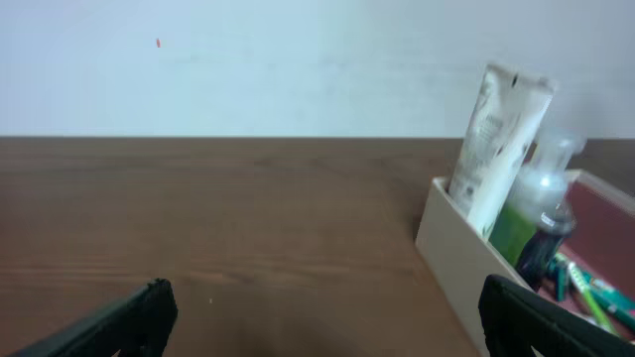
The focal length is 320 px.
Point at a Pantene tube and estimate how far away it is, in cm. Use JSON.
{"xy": [514, 94], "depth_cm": 25.3}
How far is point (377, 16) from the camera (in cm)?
52.5
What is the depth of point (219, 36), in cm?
52.2
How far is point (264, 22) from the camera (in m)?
0.52
